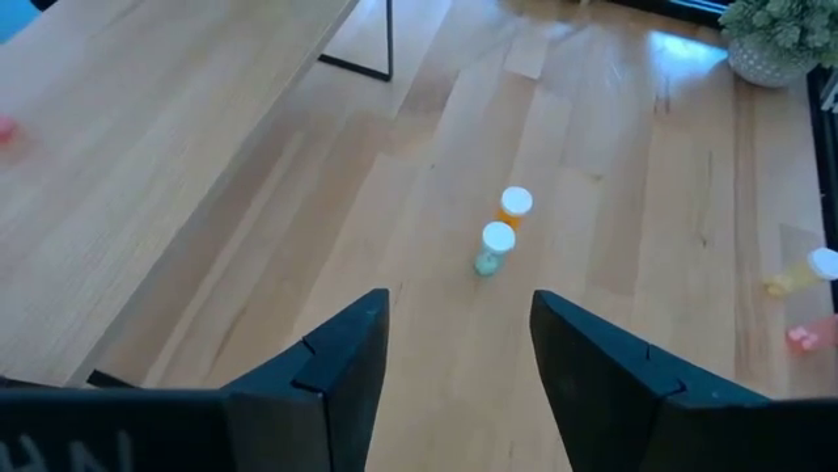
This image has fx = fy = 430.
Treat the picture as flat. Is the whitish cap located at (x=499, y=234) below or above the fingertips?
Above
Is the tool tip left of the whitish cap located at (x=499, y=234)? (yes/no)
Yes
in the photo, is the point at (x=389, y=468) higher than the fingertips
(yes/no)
No
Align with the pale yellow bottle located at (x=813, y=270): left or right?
Right
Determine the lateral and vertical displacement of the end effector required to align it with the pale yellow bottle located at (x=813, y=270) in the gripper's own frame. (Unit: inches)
Right 12.8 inches, down 3.7 inches
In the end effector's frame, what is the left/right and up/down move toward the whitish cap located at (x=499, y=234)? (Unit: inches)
Right 2.1 inches, down 2.4 inches
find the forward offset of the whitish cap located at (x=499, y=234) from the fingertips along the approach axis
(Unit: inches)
About 9.3 inches
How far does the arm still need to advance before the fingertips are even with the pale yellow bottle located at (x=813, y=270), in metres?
About 0.235 metres
